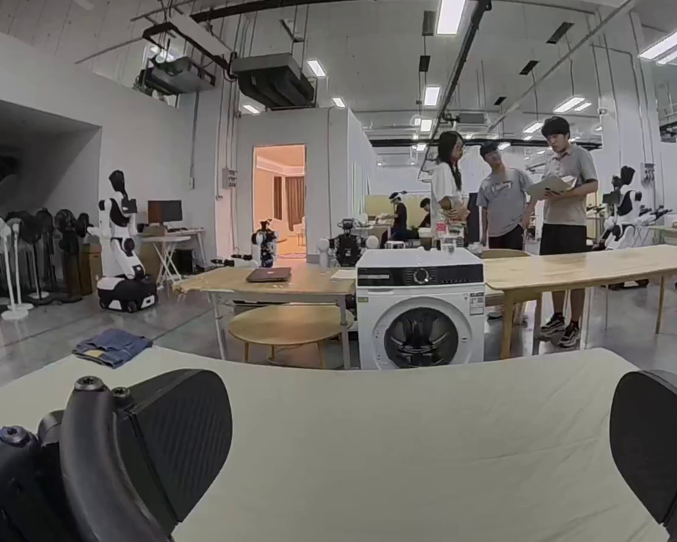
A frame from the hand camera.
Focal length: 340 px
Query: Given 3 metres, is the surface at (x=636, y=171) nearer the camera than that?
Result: No
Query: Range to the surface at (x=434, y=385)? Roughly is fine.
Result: Around 1.0 metres
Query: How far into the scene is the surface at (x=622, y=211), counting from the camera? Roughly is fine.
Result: Around 3.1 metres
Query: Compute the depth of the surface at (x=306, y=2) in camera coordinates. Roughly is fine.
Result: Around 3.3 metres
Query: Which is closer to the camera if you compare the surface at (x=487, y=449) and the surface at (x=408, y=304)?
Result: The surface at (x=487, y=449)
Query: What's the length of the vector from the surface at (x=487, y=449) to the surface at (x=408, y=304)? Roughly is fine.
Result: Around 0.9 metres
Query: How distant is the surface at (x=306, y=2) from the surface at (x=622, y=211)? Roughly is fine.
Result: Around 4.8 metres
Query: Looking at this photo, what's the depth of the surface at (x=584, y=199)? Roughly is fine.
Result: Around 2.0 metres
